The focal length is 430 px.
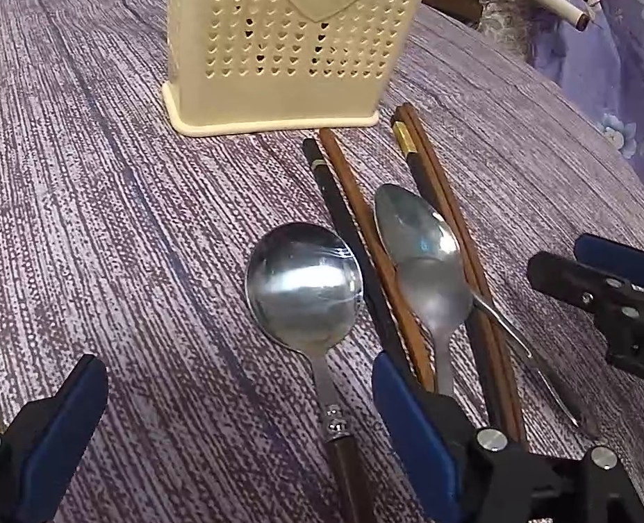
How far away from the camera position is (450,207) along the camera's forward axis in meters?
0.227

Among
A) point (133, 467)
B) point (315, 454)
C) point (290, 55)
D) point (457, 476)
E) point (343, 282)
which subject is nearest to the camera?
point (457, 476)

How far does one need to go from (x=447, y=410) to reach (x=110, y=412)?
0.334ft

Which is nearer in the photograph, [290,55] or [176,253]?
[176,253]

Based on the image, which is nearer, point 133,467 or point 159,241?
point 133,467

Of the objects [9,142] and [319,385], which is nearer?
[319,385]

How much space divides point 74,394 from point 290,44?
7.25 inches

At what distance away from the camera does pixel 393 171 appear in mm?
237

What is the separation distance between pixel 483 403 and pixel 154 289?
0.140 meters

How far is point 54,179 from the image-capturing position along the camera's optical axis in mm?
170

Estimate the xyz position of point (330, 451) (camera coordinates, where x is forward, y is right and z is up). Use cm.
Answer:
(13.2, 0.5, -6.3)

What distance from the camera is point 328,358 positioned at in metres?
0.155

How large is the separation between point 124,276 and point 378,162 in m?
0.153

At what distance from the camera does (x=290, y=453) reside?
129mm

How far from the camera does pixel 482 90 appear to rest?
36.0cm

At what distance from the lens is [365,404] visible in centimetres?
14.8

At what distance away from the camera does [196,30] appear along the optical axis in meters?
0.167

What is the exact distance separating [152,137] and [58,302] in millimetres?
108

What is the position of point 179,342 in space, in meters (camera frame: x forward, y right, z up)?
(0.142, -0.049, -0.029)

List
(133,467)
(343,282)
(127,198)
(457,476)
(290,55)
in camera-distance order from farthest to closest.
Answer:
(290,55), (127,198), (343,282), (133,467), (457,476)

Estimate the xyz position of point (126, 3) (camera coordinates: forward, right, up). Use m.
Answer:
(0.317, -0.174, 0.245)

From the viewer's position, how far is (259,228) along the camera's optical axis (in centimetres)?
18.5

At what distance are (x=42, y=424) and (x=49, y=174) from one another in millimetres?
151
